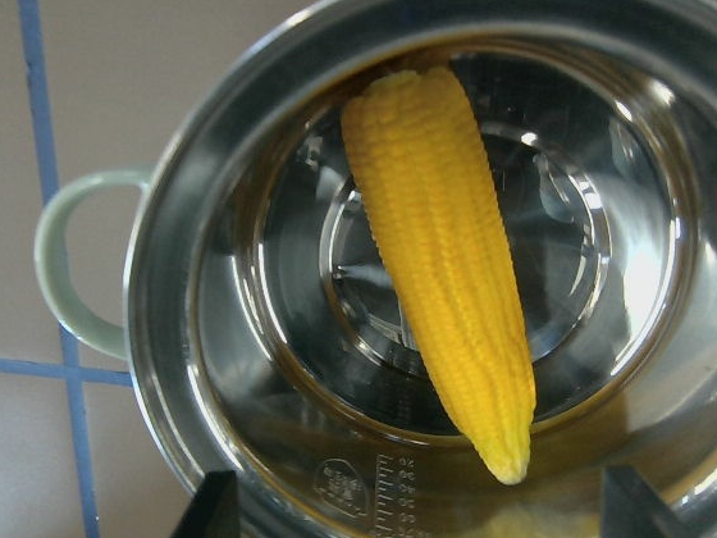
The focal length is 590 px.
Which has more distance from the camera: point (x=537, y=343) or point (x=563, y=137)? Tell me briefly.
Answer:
My answer is point (x=537, y=343).
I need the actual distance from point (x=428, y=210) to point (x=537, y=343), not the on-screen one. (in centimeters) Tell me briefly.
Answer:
12cm or so.
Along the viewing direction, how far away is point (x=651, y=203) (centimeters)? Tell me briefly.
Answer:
Estimated at 25cm.
